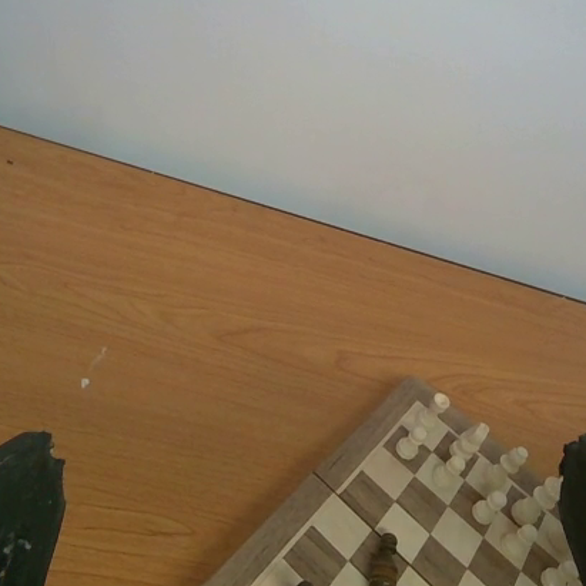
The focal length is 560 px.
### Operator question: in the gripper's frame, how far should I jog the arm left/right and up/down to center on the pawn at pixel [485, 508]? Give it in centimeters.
12.4 cm right / 24.9 cm down.

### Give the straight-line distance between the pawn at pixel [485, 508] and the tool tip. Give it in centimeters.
35.2 cm.

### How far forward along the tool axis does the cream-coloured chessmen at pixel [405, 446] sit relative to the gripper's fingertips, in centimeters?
25.2 cm.

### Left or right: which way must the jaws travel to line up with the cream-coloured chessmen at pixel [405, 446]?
Right.

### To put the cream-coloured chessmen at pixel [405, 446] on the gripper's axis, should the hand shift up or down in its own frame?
Down.

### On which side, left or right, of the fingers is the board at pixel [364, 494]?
Right.

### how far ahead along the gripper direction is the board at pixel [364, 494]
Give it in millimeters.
211 mm.

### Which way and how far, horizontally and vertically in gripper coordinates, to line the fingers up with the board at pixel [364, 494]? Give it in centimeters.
3.7 cm right / 23.1 cm down.

